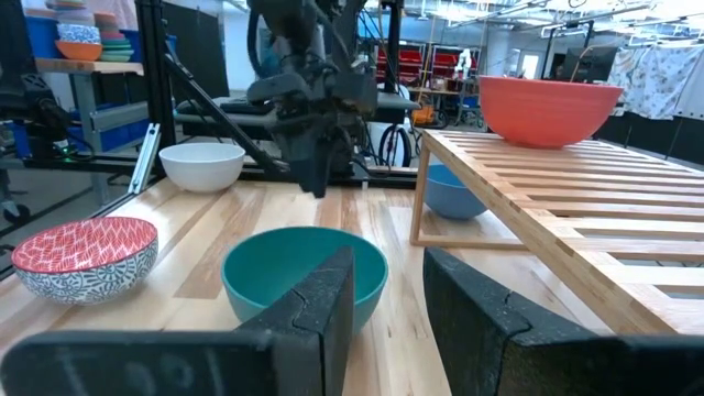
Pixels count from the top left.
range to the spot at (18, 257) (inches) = 13
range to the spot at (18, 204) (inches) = 93
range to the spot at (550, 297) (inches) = 17
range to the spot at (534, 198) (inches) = 10
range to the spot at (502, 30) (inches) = 179
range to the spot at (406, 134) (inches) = 57
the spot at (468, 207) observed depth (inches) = 23
